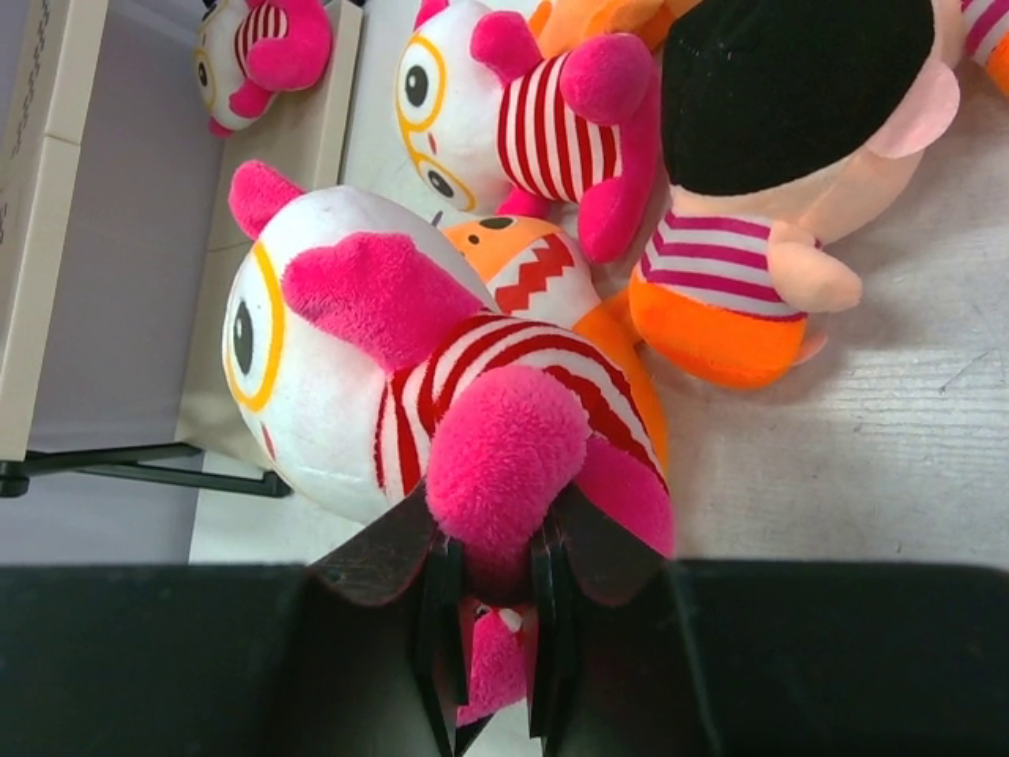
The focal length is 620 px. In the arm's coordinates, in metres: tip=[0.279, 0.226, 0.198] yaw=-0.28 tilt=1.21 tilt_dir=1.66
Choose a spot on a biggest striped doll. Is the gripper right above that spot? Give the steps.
Biggest striped doll: at (380, 374)
Where the gripper would land: (788, 476)
Gap right in the picture: about -0.021 m
Gap up in the picture: about 0.020 m
Picture right, in the arm's axes = (cos(yaw), sin(yaw)) = (cos(-0.28), sin(-0.28)) = (0.961, -0.276)
Picture up, in the arm's axes = (-sin(yaw), cos(yaw)) = (0.276, 0.961)
Move = gap right * picture right + gap up * picture up = -0.021 * (0.961, -0.276) + 0.020 * (0.276, 0.961) = (-0.015, 0.025) m
Target = tip + move = (0.279, 0.226) + (-0.015, 0.025) = (0.264, 0.251) m
Distance to move = sqrt((-0.015)^2 + 0.025^2) = 0.029 m
Lined up (within 0.02 m)? 0.029 >= 0.02, so no
